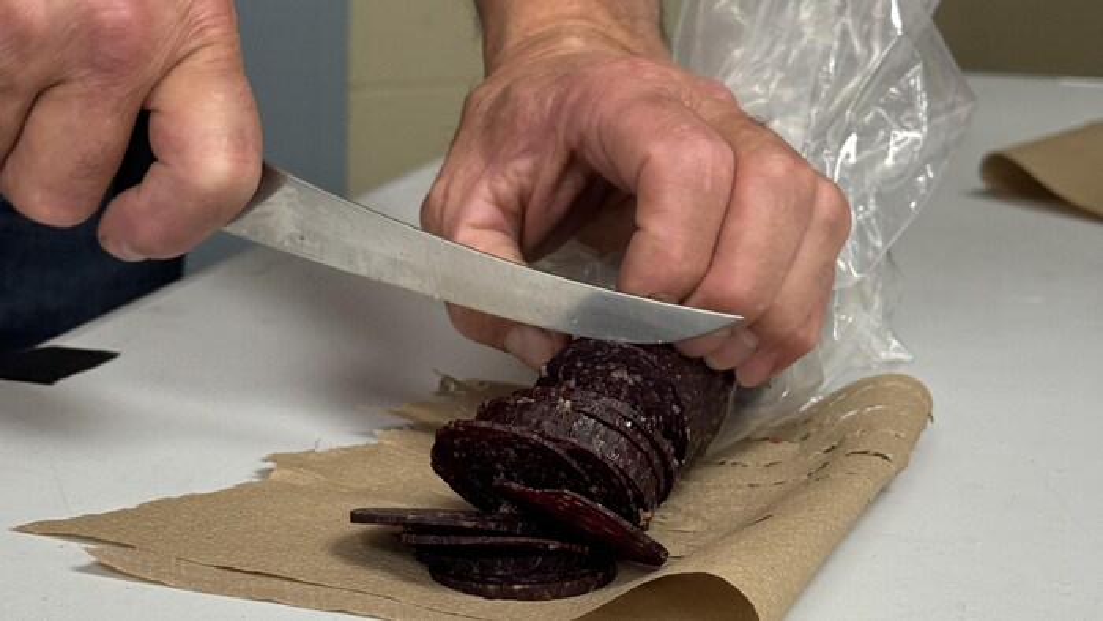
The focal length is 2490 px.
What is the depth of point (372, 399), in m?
0.789
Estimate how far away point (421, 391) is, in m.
0.801
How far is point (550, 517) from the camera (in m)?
0.641
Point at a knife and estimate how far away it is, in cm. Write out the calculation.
Location: (456, 268)
Endpoints: (243, 211), (739, 320)
Span in the image = sqrt((739 - 243)^2 + (320 - 211)^2) = 508 px
Physical span ≈ 14.5 cm
Distance from the camera = focal length * physical span / span in the image = 2490 * 14.5 / 508 = 71.1 cm
